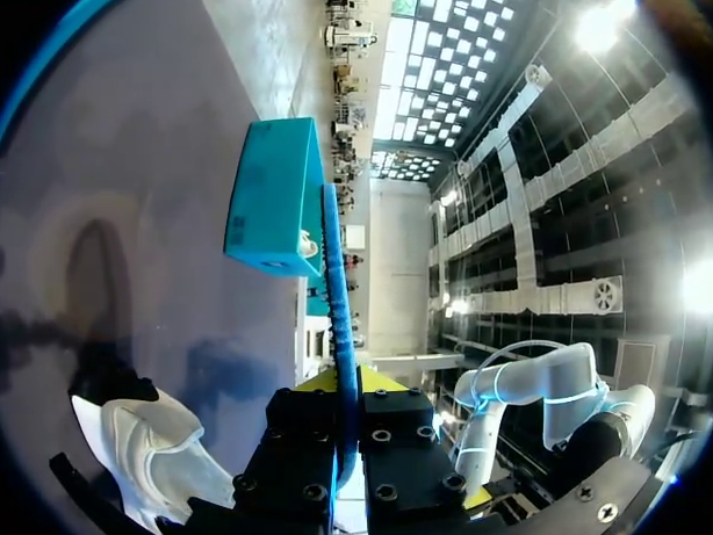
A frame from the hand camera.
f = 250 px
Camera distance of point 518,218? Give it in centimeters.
roughly 490 centimeters
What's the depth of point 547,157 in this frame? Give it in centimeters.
roughly 383 centimeters
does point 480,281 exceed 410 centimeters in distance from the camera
yes
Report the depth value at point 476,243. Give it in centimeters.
roughly 661 centimeters
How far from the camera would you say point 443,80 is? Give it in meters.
roughly 5.25 meters
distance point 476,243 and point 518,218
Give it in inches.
roughly 71 inches
